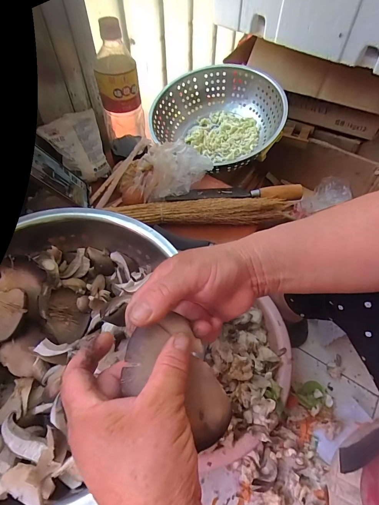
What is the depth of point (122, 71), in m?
0.489
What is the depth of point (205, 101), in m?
0.682
